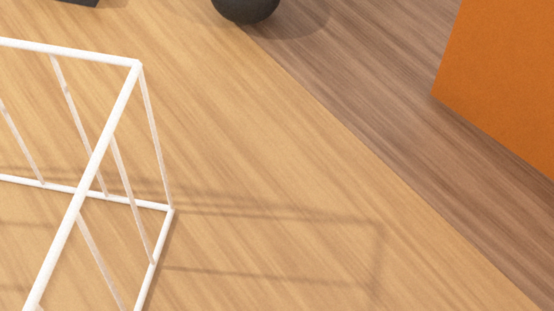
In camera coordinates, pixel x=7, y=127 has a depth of 50.3 centimetres.
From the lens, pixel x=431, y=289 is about 43.2 centimetres away.
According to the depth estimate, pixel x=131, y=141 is 49.8 centimetres from the camera.
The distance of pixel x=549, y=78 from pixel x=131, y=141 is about 31.3 centimetres.
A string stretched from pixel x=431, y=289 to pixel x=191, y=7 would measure 33.5 centimetres.
